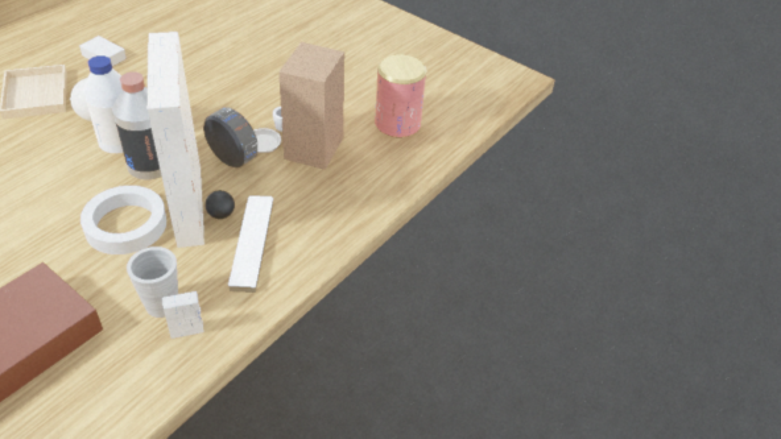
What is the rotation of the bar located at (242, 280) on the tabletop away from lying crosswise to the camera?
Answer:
89 deg
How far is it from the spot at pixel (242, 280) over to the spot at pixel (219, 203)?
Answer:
4.8 inches
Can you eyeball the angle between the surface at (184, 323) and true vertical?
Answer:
0 deg
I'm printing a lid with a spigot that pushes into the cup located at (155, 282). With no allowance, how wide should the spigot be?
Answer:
1.8 inches
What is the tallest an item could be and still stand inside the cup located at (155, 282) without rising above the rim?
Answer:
2.9 inches
